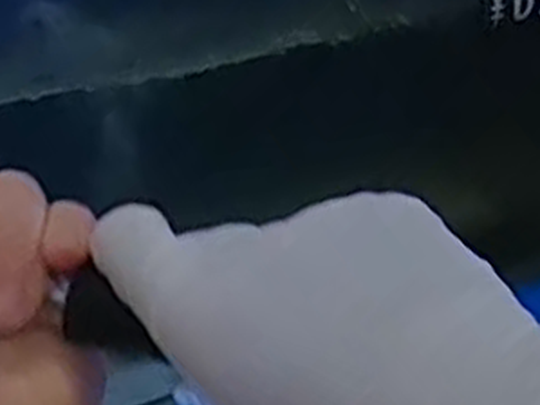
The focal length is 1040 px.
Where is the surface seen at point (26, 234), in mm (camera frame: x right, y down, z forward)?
(-66, 9, 293)

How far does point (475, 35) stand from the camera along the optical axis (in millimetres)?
743

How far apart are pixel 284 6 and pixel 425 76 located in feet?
0.620

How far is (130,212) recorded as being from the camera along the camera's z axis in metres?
0.296

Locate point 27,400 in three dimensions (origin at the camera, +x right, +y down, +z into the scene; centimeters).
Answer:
(-6.4, 5.3, 28.8)

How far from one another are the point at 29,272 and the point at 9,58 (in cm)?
37.3

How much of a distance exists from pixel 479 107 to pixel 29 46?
1.068 ft

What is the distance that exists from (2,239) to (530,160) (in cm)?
54.9

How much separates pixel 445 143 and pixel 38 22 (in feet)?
1.038

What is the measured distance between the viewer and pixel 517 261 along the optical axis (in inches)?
31.92

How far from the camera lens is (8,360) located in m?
0.290

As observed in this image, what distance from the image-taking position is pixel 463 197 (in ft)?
2.649

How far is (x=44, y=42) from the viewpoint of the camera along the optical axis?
64.9cm

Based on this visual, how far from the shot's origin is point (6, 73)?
0.629 meters

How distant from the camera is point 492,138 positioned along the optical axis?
0.779 metres

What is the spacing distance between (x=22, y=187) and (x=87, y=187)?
0.369 metres

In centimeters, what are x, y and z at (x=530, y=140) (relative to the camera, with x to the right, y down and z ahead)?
(19.5, -4.7, 76.2)

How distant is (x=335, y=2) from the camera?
2.013 feet
